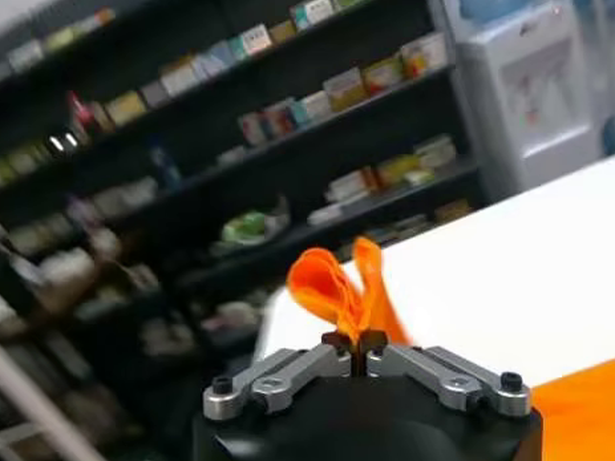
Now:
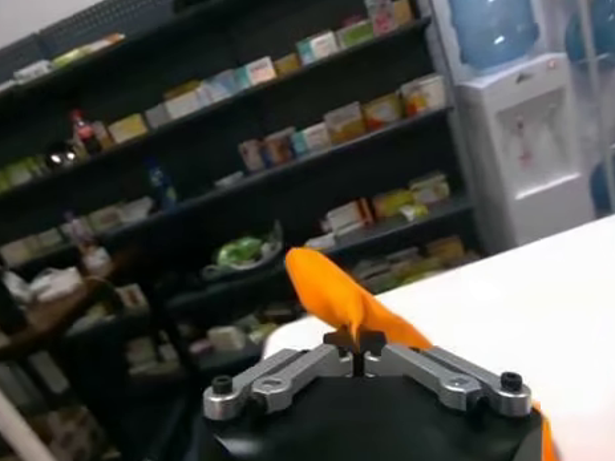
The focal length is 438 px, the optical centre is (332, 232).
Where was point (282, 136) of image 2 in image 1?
[282, 106]
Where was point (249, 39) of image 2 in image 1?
[241, 7]
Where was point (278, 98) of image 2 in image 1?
[275, 68]
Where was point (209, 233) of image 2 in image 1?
[214, 208]
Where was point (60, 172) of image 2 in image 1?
[62, 157]
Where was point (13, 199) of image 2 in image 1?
[18, 187]
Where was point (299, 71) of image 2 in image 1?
[295, 37]
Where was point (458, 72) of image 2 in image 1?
[459, 28]
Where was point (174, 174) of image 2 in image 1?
[176, 152]
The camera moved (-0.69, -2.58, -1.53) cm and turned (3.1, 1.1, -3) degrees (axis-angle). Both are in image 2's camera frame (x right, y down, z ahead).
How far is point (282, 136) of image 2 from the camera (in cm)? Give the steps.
Match in image 1: (282, 106)
Lens distortion: small
Without the rotation = (282, 106) rotated by (-3.1, -1.1, 3) degrees = (280, 128)
Parallax in y = 128 - 136 = -8 px, too small to triangulate
Estimated depth: about 181.4 cm
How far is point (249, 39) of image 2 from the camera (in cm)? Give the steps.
Match in image 1: (241, 7)
Lens distortion: small
Without the rotation = (241, 7) rotated by (-3.1, -1.1, 3) degrees = (246, 31)
Parallax in y = 31 - 39 = -8 px, too small to triangulate
Estimated depth: about 173.3 cm
